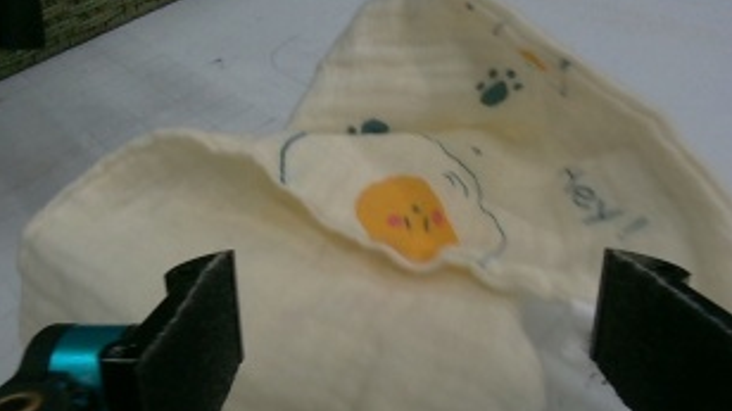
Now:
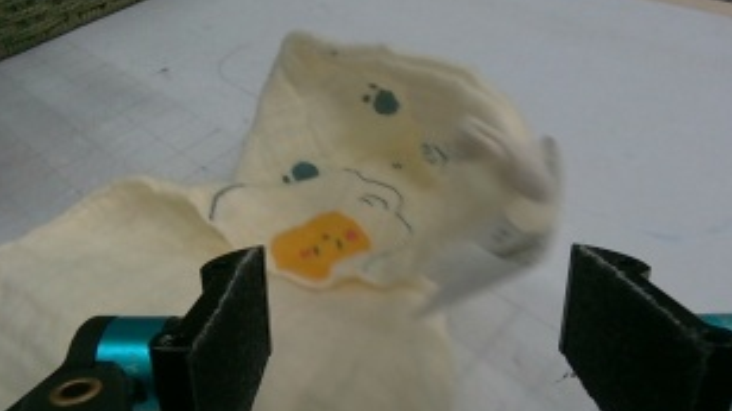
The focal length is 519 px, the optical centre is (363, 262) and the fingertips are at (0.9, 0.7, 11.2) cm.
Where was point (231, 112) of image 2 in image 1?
[285, 102]
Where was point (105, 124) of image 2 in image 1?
[163, 113]
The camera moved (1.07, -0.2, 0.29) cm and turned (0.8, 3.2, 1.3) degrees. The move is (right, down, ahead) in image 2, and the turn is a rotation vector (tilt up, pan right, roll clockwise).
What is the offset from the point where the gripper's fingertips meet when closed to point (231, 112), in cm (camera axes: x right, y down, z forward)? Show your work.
In image 1: (285, 102)
Lens distortion: small
Corrected for the turn = (285, 102) rotated by (-0.8, -3.2, -1.3) degrees = (252, 110)
Parallax in x = 252 − 231 = 21 px
Pixels from centre = 252 − 363 = -111 px
Depth = (focal length × move right − pixels from centre × move ahead) / parallax = (519 × 1.07 − (-111) × 0.29) / 21 = (555.33 − (-32.19)) / 21 = 587.52 / 21 = 28.0 cm
Right of the camera = (x − centre x) × depth / focal length = (231 − 363) × 28.0 / 519 = -7.1 cm
Down from the camera = (y − centre y) × depth / focal length = (112 − 262) × 28.0 / 519 = -8.1 cm
From the fingertips = (right, down, depth) − fingertips = (-7.1, -8.1, 28.0) − (0.9, 0.7, 11.2) = (-8.0, -8.8, 16.8) cm
Between the fingers? no
